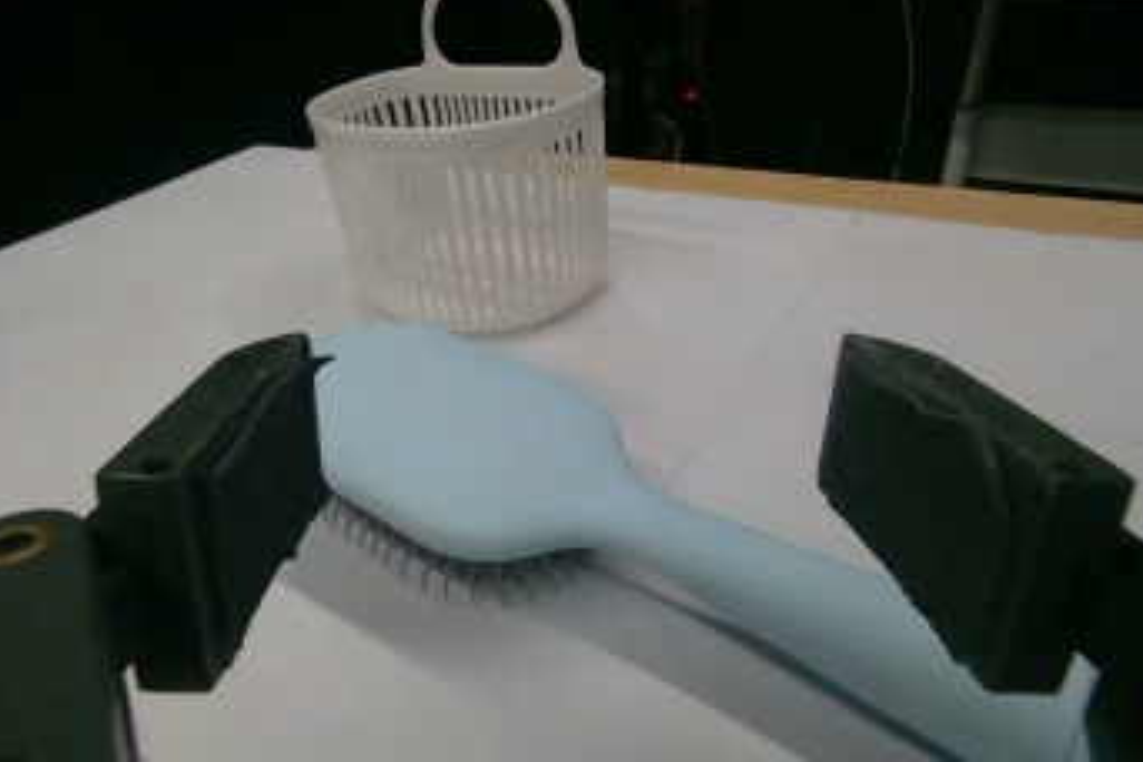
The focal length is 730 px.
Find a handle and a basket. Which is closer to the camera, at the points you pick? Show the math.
Handle: pixel (827, 609), depth ~ 15.1 cm
Basket: pixel (459, 145), depth ~ 25.8 cm
Depths: 15.1 < 25.8
Closer: handle
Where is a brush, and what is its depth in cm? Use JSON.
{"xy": [472, 446], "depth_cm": 19.4}
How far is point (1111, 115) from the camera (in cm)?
127.7
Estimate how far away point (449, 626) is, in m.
0.19
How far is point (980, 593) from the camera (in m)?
0.07
